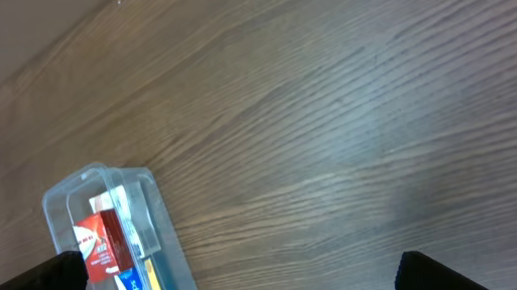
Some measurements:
For the fingers to line up with the red box at (97, 230), the hand should shift 7.6 in to the left.
